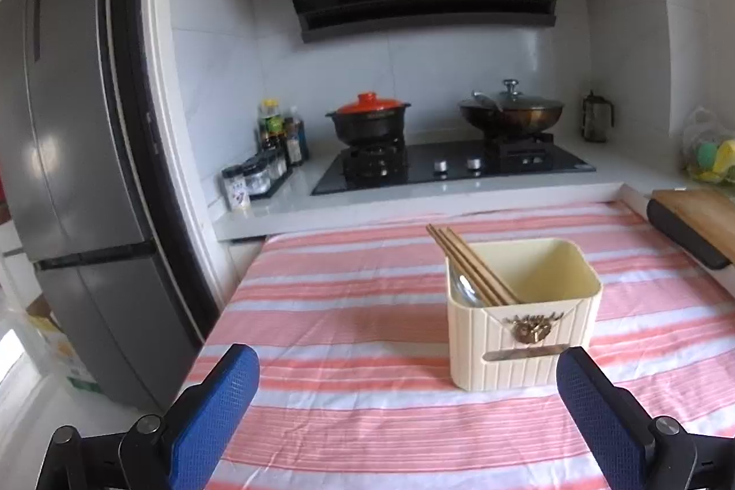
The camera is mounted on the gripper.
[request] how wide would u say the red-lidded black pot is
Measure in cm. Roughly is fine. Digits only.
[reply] 20
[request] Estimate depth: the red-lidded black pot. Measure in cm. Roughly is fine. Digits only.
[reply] 91
